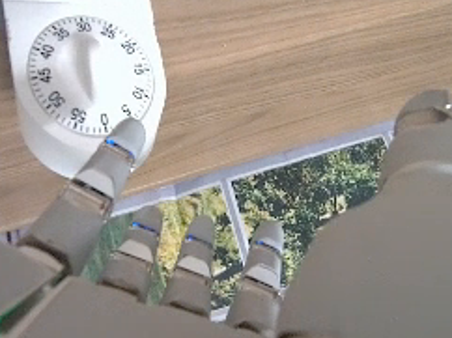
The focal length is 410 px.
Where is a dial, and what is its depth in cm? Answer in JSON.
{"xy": [84, 70], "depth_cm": 21.4}
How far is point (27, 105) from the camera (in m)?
0.21
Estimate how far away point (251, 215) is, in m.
0.47
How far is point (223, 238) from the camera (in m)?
0.46
